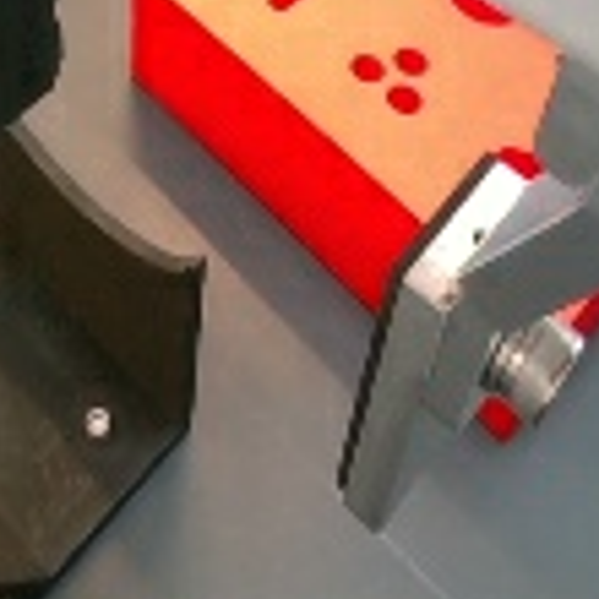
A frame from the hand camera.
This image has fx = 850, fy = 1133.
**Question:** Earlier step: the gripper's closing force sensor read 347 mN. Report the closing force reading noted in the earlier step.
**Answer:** The closing force sensor read 347 mN.

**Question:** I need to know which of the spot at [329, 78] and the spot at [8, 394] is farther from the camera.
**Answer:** the spot at [329, 78]

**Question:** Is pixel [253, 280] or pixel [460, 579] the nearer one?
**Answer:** pixel [460, 579]

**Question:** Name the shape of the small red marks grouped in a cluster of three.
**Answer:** Round dots

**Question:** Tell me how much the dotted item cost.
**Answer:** The photo doesn't show what it cost, so I can't tell.

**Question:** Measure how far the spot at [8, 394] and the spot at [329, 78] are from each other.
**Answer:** about 169 millimeters

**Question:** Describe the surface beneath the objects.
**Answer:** It is a plain, smooth-looking grey surface.

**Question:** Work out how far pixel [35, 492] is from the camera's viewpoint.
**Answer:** about 305 millimeters

